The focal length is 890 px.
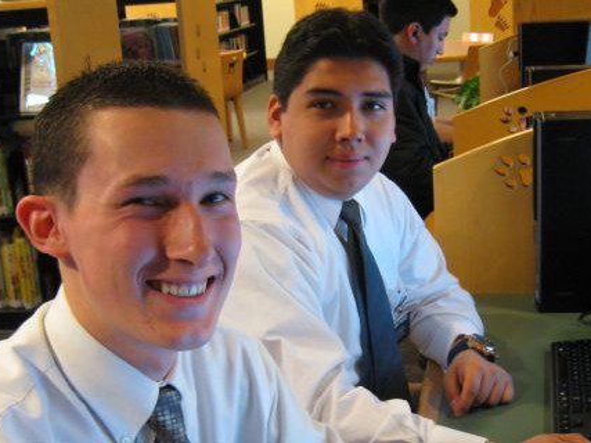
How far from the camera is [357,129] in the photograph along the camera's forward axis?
1780 mm

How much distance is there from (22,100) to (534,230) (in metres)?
2.55

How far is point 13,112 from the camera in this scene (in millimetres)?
3877

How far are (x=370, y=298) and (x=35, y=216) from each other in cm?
92

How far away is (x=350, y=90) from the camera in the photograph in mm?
1784

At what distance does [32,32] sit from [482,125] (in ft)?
6.44

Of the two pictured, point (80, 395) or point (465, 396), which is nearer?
point (80, 395)

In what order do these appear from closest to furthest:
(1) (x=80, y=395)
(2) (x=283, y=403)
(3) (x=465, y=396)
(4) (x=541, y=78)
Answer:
(1) (x=80, y=395), (2) (x=283, y=403), (3) (x=465, y=396), (4) (x=541, y=78)

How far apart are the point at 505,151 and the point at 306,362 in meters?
0.82

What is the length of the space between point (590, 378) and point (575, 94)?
1622mm

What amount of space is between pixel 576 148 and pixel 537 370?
1.61ft

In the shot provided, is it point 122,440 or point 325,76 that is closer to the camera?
point 122,440

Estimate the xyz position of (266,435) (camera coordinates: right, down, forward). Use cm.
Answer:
(-4, 30, 127)

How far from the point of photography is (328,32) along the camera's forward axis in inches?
71.0

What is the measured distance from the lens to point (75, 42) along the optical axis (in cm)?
346

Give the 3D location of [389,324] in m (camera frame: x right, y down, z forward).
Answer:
(0.20, 0.22, 1.87)

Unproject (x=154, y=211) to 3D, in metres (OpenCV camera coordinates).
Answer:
(-0.15, -0.01, 0.98)

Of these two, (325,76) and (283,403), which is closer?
(283,403)

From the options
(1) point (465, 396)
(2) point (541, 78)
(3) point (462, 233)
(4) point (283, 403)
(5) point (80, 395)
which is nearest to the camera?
(5) point (80, 395)

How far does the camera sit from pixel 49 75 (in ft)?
12.6

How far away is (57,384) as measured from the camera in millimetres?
1013

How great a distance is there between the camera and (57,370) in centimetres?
102

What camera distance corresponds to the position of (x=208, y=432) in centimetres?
120
